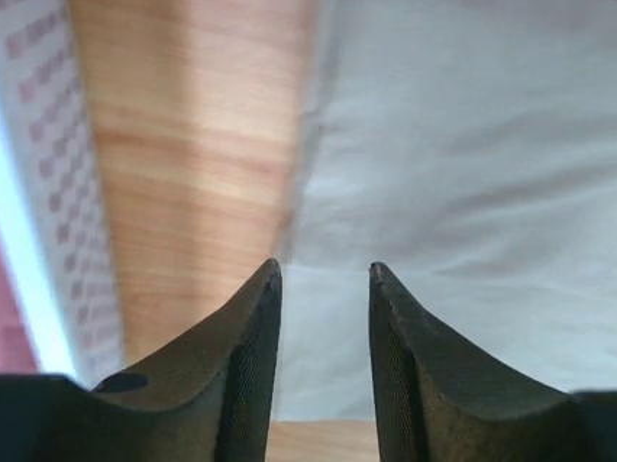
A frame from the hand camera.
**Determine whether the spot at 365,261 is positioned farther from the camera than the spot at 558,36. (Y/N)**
Y

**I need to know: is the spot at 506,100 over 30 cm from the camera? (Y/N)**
N

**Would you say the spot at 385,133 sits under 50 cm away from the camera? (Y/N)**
Y

